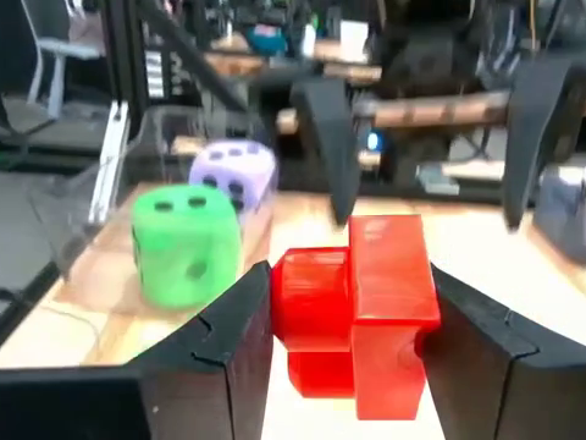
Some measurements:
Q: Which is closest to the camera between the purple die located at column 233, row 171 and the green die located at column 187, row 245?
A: The green die, it seems.
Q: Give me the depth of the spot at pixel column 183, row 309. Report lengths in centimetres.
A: About 33.9 centimetres from the camera.
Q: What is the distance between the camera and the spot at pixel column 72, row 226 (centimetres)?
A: The depth is 29.2 centimetres.
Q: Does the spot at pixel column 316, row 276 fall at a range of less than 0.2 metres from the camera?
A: yes
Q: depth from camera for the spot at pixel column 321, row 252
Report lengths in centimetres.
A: Close to 10.2 centimetres.
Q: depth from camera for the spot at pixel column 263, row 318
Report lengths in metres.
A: About 0.083 metres from the camera.
